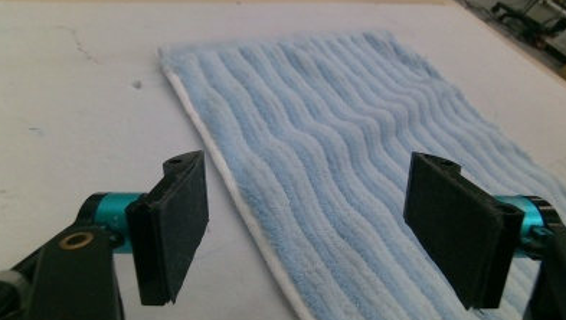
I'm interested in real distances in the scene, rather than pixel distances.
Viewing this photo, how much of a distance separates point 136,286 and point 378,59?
11.04 inches

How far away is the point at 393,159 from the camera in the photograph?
0.726ft

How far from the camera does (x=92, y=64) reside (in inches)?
7.41

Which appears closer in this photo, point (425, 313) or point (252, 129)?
point (425, 313)

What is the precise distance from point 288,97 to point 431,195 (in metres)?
0.152

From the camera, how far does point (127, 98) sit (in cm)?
18.0

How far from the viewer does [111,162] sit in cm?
15.3

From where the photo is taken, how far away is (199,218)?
3.62 inches

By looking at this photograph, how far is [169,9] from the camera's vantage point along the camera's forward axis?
24.9 centimetres

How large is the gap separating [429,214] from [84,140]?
15.9 cm

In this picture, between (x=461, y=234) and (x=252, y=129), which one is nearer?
(x=461, y=234)

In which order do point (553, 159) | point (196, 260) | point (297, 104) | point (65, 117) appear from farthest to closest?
point (553, 159) > point (297, 104) > point (65, 117) > point (196, 260)

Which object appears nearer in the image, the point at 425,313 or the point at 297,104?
the point at 425,313

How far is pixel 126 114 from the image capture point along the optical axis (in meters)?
0.173

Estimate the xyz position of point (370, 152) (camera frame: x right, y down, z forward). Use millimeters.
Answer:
(61, -6, 218)

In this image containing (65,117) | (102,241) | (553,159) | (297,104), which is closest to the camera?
(102,241)

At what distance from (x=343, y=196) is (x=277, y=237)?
51mm

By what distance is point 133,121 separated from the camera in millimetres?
171

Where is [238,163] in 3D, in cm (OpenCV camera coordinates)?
(-2.5, 0.2, 17.7)

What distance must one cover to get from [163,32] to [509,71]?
0.413 meters

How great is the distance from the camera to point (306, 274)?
0.149 metres

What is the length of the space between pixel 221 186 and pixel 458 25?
1.488ft

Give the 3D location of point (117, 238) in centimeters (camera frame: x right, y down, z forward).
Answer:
(-3.8, 1.8, 7.1)
